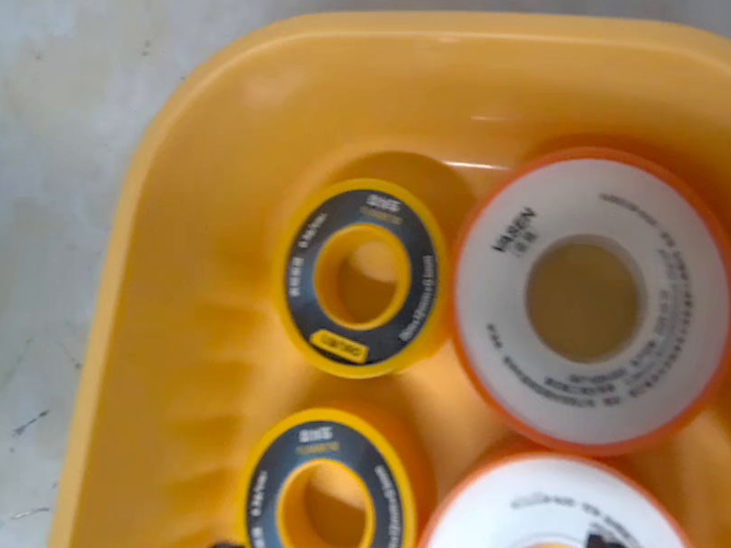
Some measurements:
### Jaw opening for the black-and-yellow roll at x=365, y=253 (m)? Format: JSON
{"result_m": 0.047}

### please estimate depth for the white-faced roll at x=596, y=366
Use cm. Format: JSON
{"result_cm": 15.2}

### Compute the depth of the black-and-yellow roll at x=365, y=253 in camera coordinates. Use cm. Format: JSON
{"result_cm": 18.5}

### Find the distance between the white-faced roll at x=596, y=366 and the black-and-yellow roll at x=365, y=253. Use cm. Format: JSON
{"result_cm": 7.1}

